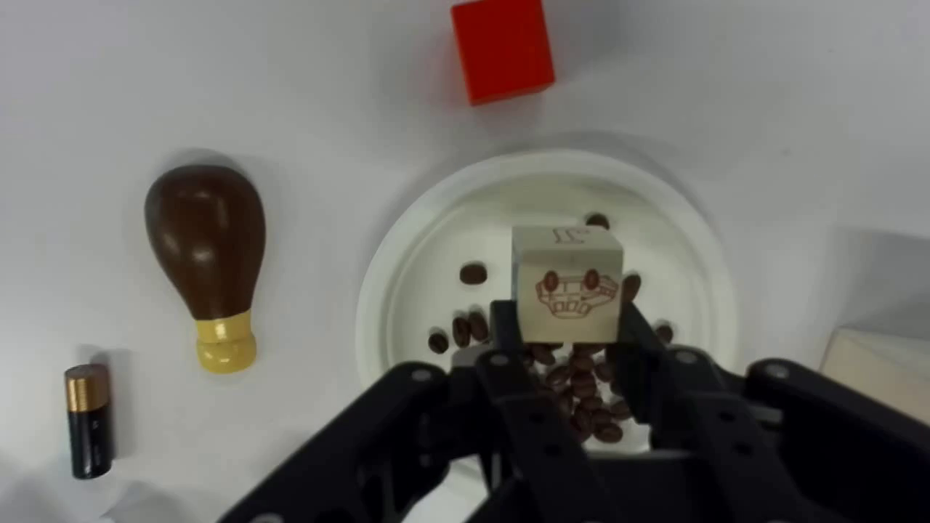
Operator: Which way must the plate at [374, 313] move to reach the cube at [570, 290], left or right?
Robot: Right
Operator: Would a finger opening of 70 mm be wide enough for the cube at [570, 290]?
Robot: Yes
